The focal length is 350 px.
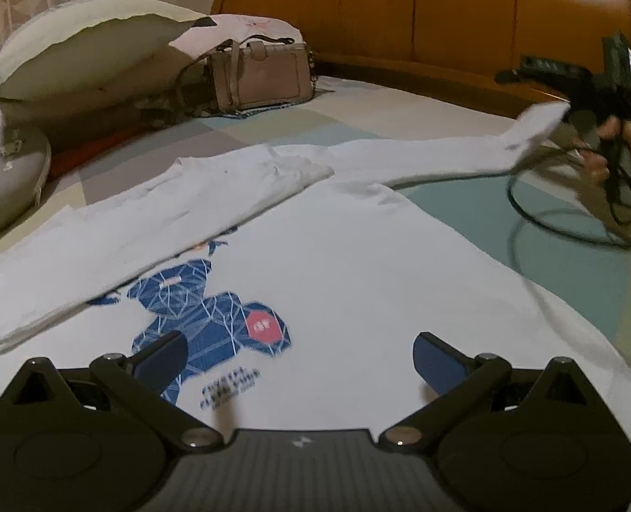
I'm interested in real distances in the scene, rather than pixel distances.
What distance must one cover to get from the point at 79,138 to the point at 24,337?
1.779 ft

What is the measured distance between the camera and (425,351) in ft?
0.427

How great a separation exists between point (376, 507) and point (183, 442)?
0.039m

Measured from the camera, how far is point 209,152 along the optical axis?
17.93 inches

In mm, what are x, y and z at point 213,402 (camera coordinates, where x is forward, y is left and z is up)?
(165, 53, -77)

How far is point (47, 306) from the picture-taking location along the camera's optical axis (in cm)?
20.9

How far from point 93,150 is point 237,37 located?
449 mm

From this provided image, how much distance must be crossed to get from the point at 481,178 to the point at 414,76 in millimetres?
491

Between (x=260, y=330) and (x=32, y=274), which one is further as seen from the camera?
(x=32, y=274)

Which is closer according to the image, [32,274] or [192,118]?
[32,274]

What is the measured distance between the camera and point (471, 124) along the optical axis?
1.785 ft

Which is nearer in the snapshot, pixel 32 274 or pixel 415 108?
pixel 32 274

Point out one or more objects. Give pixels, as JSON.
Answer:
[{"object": "looping black cable", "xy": [536, 221]}]

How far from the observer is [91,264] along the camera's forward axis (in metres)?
0.250

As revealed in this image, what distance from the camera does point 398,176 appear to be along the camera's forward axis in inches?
14.06

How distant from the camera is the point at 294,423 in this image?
15.6 centimetres

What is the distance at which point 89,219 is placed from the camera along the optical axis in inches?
12.53

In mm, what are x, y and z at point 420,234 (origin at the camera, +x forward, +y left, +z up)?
(276, -86, 18)
